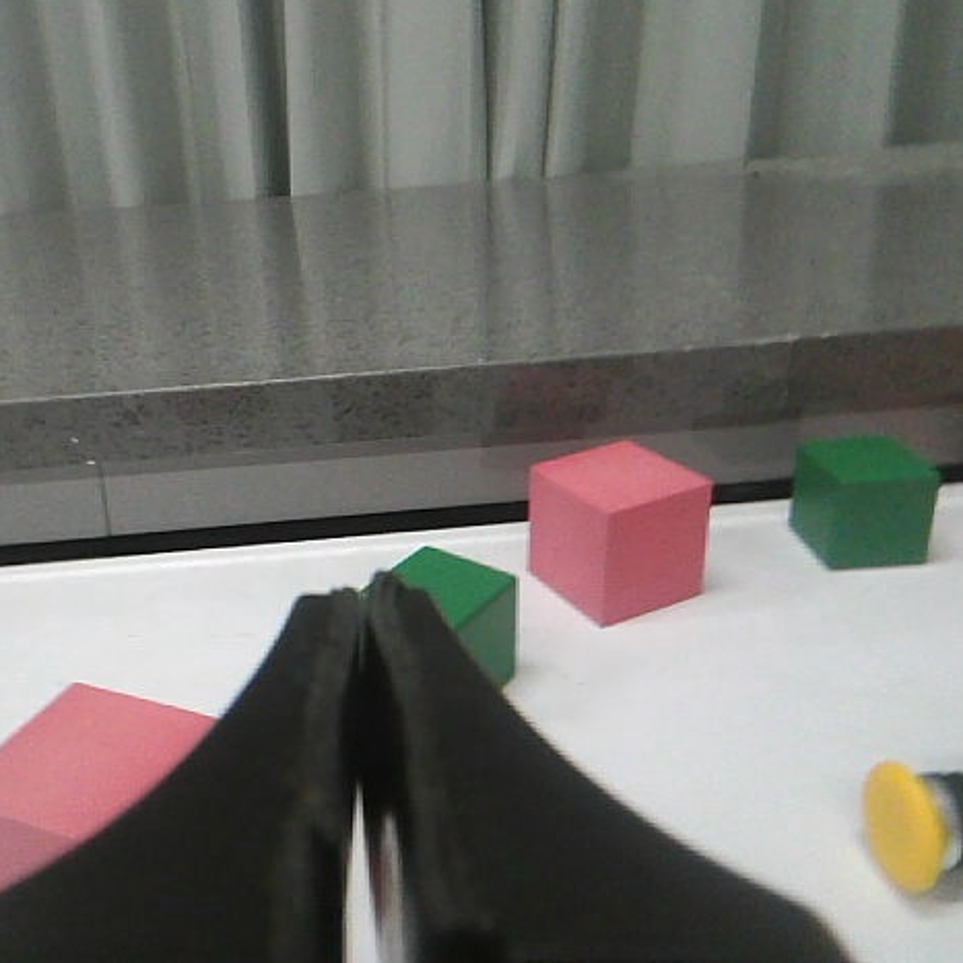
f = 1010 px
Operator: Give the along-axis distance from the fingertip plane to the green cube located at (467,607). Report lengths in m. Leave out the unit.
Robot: 0.249
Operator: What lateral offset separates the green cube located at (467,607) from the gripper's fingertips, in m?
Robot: right: 0.046
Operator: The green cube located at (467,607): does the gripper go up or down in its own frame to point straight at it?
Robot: down
